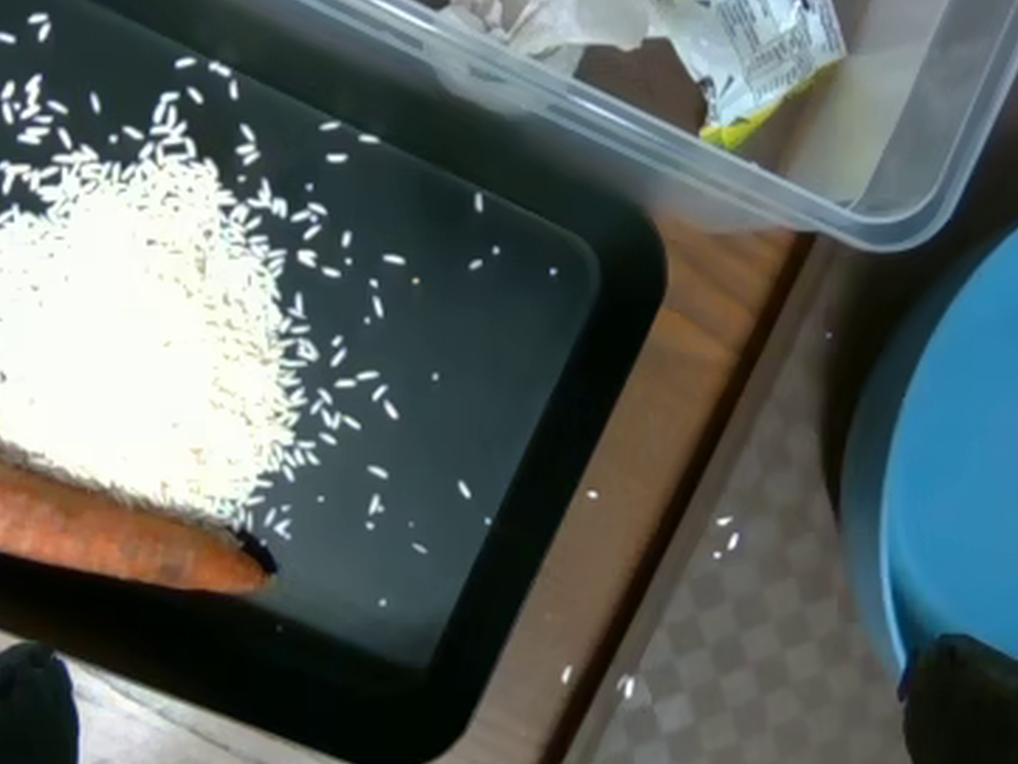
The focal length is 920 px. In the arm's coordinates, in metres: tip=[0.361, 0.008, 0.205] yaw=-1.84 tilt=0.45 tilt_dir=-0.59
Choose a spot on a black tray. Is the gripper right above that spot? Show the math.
Black tray: pixel (353, 672)
Where the gripper would land: (383, 448)
Error right in the picture ~ -0.010 m
Error up in the picture ~ -0.074 m
Picture right, in the arm's axes = (cos(yaw), sin(yaw)) = (cos(-1.84), sin(-1.84)) = (-0.266, -0.964)
Picture up, in the arm's axes = (-sin(yaw), cos(yaw)) = (0.964, -0.266)
Move = error right * picture right + error up * picture up = -0.010 * (-0.266, -0.964) + (-0.074) * (0.964, -0.266) = (-0.069, 0.029) m
New position = tip + move = (0.361, 0.008) + (-0.069, 0.029) = (0.292, 0.037) m
Length of the move = sqrt((-0.069)**2 + 0.029**2) = 0.075 m
Lined up (within 0.02 m)? 0.075 >= 0.02, so no
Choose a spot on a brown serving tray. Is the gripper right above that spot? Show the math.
Brown serving tray: pixel (737, 762)
Where the gripper would land: (383, 448)
Error right in the picture ~ 0.126 m
Error up in the picture ~ -0.114 m
Picture right, in the arm's axes = (cos(yaw), sin(yaw)) = (cos(-1.84), sin(-1.84)) = (-0.266, -0.964)
Picture up, in the arm's axes = (-sin(yaw), cos(yaw)) = (0.964, -0.266)
Move = error right * picture right + error up * picture up = 0.126 * (-0.266, -0.964) + (-0.114) * (0.964, -0.266) = (-0.143, -0.091) m
New position = tip + move = (0.361, 0.008) + (-0.143, -0.091) = (0.218, -0.083) m
Length of the move = sqrt((-0.143)**2 + (-0.091)**2) = 0.169 m
Lined up (within 0.02 m)? 0.169 >= 0.02, so no
